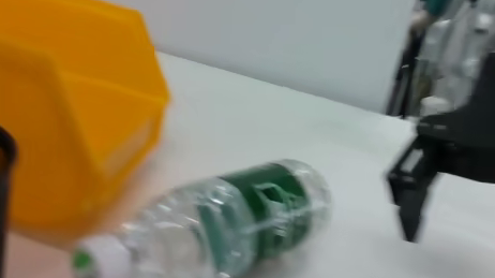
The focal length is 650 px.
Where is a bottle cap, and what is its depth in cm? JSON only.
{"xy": [103, 266], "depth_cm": 32.7}
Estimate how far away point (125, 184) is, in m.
0.490
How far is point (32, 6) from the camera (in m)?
0.497
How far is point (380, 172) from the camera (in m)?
0.619
